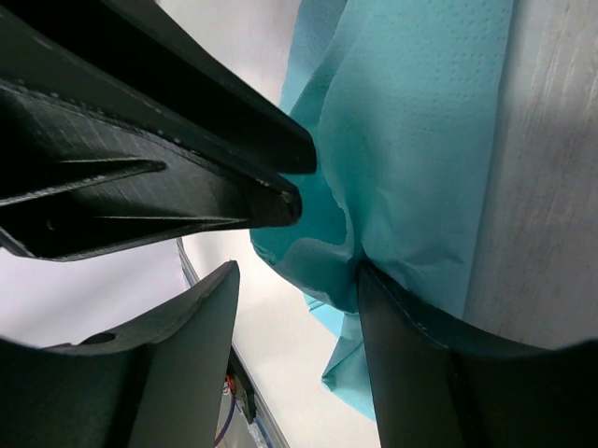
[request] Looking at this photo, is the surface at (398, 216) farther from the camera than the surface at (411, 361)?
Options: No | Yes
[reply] Yes
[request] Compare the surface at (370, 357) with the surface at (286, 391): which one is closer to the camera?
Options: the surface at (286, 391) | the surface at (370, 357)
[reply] the surface at (370, 357)
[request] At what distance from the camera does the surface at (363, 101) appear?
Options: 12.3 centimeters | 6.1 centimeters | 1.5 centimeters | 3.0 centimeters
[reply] 12.3 centimeters
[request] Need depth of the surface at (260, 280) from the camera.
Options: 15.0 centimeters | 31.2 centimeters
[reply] 31.2 centimeters
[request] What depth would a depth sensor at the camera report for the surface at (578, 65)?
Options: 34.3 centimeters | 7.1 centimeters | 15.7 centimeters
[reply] 7.1 centimeters
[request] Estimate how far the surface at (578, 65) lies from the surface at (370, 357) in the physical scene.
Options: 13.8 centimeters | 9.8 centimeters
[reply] 9.8 centimeters
